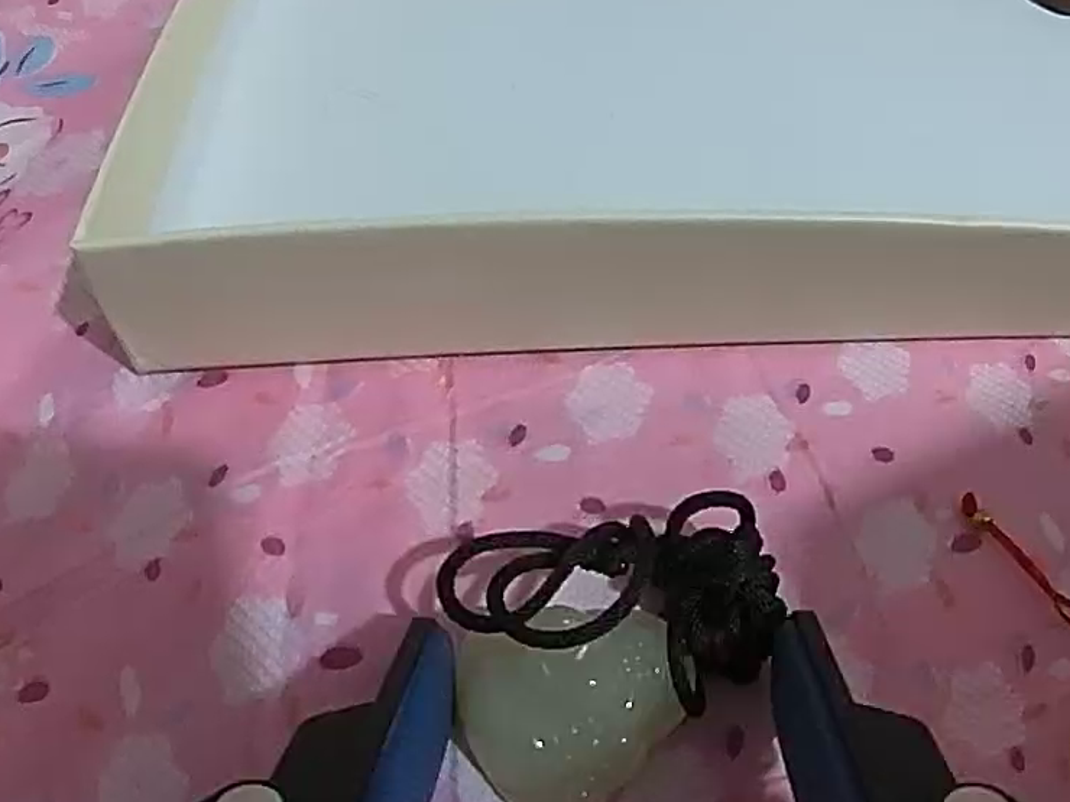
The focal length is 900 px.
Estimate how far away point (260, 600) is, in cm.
12.9
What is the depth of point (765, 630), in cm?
11.8
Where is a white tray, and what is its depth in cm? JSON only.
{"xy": [765, 110], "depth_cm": 21.0}
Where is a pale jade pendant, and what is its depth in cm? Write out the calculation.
Location: (564, 729)
Edge pixels: (462, 739), (680, 707)
Size in the image = √((680 − 462)² + (739 − 707)²) = 220 px
Real size ≈ 3.1 cm
Distance = focal length × real size ÷ size in the image = 900 × 3.1 ÷ 220 = 12.7 cm
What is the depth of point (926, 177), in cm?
20.1
